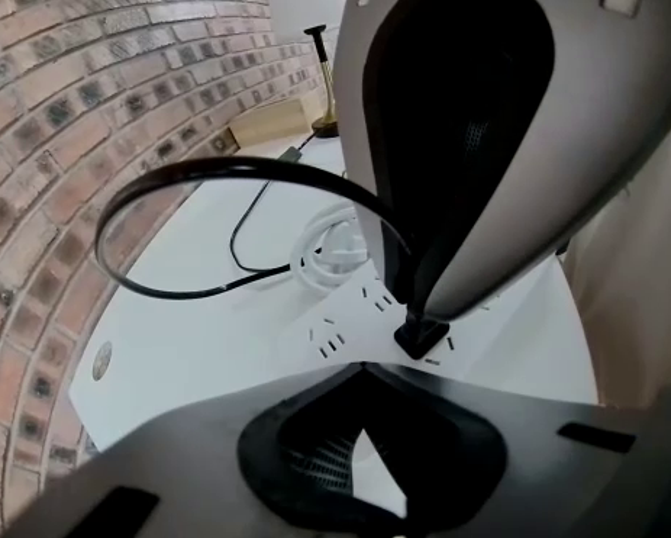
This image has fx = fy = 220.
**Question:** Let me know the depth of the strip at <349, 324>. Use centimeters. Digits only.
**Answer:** 12.8

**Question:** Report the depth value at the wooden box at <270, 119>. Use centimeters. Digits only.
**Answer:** 48.4

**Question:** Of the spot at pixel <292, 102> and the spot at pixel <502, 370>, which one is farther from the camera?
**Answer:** spot at pixel <292, 102>

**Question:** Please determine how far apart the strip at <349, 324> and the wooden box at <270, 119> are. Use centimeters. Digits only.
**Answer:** 57.1

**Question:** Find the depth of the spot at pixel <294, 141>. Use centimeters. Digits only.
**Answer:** 45.9

